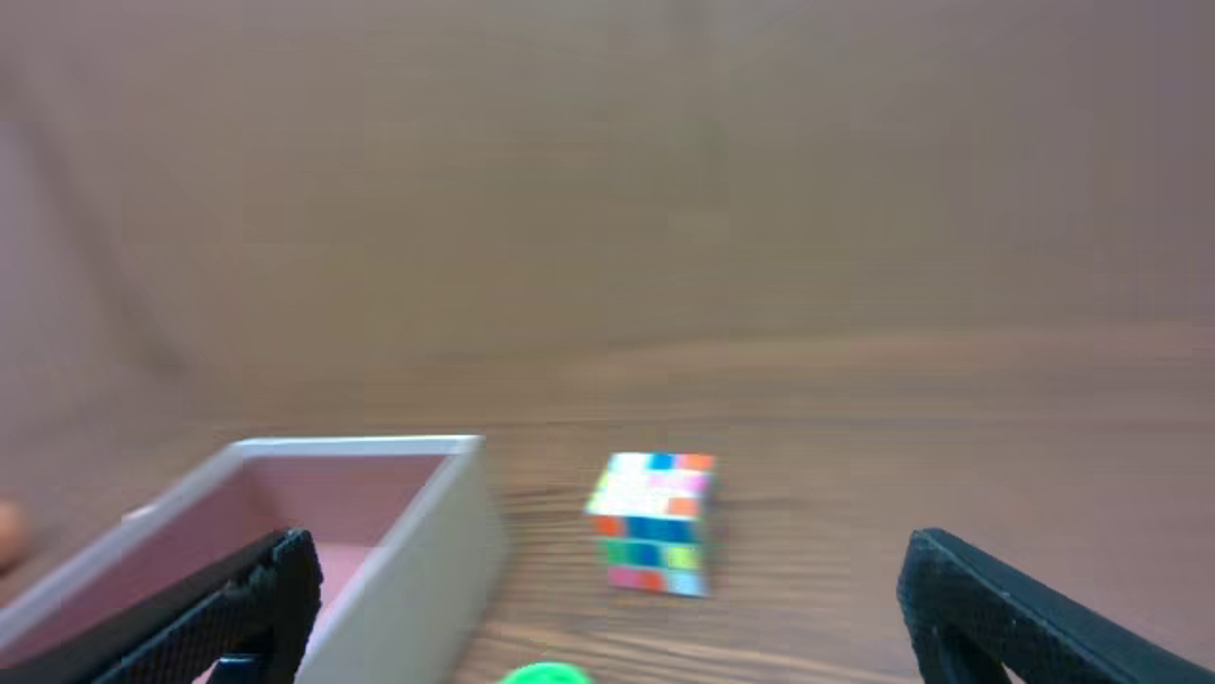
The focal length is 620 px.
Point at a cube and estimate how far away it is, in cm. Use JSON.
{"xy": [648, 506], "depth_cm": 33.3}
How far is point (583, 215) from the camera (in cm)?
62.2
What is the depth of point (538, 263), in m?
0.66
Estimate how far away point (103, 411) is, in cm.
83.6
